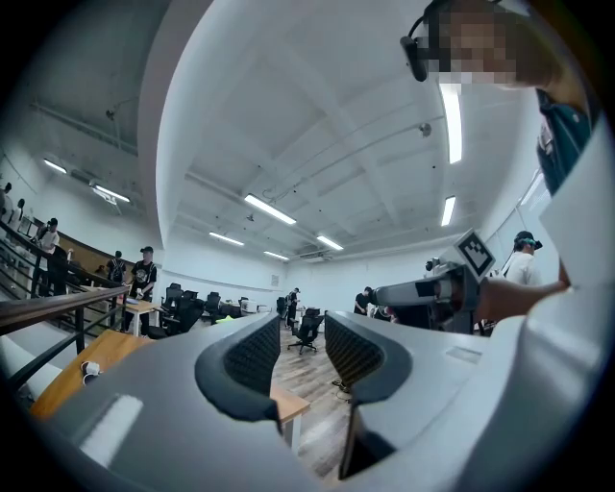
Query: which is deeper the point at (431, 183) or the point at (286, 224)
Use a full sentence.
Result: For the point at (431, 183) versus the point at (286, 224), the deeper object is the point at (286, 224).
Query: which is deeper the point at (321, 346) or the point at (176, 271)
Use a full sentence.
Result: For the point at (321, 346) versus the point at (176, 271), the deeper object is the point at (176, 271).
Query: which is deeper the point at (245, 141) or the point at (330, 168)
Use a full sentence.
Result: For the point at (245, 141) versus the point at (330, 168), the deeper object is the point at (330, 168).
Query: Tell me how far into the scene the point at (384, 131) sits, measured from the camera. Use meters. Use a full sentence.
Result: The camera is separated from the point at (384, 131) by 1.97 m.
